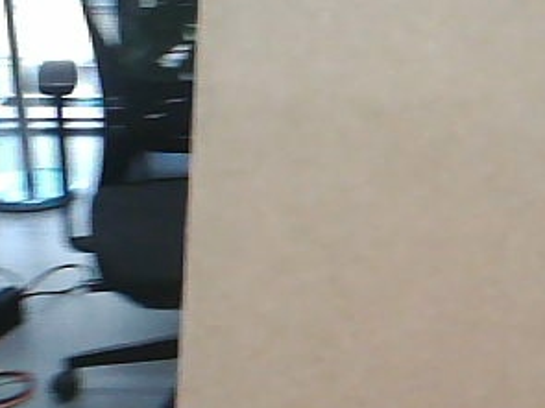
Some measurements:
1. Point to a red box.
This photo doesn't show any red box.
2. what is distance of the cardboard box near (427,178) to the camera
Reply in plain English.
0.087 metres or so.
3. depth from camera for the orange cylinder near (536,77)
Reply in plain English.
I don't see an orange cylinder.
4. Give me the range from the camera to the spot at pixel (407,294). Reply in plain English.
About 0.087 metres.
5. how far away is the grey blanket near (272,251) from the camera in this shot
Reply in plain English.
I can't spot any grey blanket.
